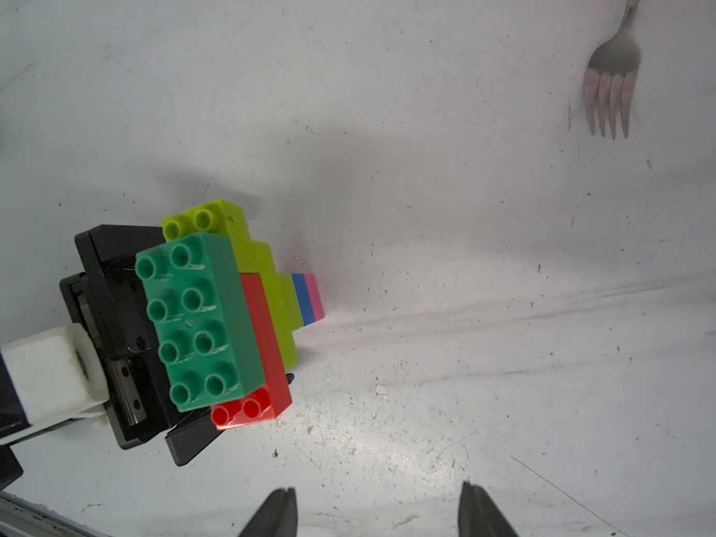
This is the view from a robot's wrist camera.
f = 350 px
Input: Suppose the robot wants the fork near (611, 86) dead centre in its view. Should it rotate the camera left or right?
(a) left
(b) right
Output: b
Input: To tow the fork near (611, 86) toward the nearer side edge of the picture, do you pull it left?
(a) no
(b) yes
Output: a
